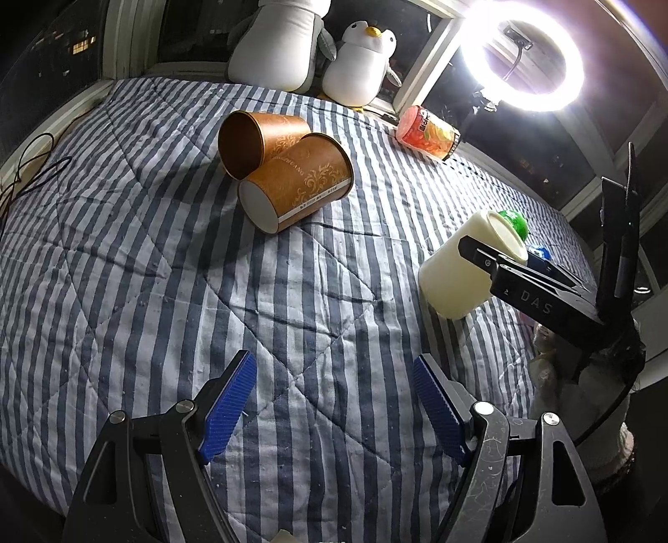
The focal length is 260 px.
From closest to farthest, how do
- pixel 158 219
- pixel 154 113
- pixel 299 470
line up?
1. pixel 299 470
2. pixel 158 219
3. pixel 154 113

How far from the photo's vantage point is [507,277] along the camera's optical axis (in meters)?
0.13

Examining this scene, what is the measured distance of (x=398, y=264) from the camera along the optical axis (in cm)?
25.5

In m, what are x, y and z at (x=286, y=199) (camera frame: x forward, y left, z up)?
(0.182, 0.036, 0.064)

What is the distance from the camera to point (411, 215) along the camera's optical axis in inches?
12.22

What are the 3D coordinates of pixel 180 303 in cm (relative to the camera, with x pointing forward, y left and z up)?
(16.1, 11.1, -1.3)

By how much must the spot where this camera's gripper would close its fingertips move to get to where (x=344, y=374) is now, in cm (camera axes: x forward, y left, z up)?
(4.9, -0.7, -3.0)

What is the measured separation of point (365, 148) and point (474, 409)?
38.2cm

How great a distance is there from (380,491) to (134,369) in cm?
19.2

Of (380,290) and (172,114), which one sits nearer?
(380,290)

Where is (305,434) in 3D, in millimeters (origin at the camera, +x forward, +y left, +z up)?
(149, 20, -99)

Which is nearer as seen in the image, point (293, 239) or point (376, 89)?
point (293, 239)

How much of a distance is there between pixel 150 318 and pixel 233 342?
0.215ft

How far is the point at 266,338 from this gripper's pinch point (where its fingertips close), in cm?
6.4

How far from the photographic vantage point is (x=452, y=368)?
0.706ft

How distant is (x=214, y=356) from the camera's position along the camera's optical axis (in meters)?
0.15

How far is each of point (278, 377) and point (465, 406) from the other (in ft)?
0.40

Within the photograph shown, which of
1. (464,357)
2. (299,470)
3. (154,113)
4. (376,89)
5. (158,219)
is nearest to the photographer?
(299,470)

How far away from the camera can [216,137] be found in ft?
0.86

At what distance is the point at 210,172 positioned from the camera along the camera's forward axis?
0.23 meters

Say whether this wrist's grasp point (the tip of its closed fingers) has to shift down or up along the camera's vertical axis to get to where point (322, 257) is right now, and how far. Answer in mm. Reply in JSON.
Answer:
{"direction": "up", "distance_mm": 59}

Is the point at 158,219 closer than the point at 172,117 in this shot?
Yes

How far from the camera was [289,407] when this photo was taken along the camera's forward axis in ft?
0.51

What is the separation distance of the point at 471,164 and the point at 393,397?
1.840ft

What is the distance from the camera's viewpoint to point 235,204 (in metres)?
0.22

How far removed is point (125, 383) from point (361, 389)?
17.0 cm

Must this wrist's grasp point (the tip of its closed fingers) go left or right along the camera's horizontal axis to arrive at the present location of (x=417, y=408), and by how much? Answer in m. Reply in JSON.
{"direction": "right", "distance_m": 0.066}
